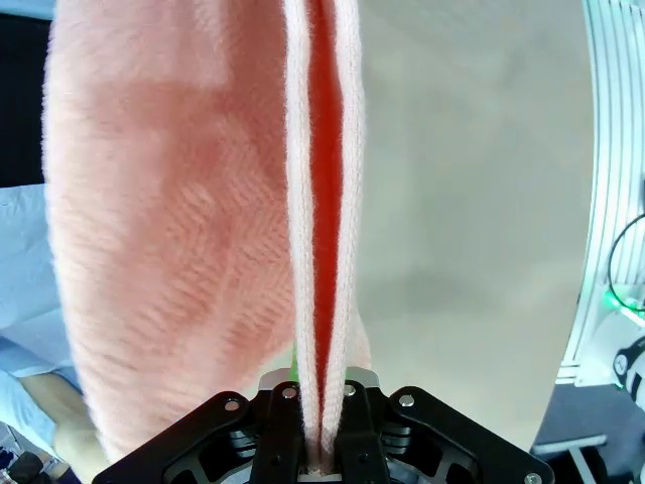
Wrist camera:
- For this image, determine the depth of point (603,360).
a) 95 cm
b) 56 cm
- b
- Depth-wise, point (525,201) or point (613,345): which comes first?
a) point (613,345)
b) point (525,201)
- b
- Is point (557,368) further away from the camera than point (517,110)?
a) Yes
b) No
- a
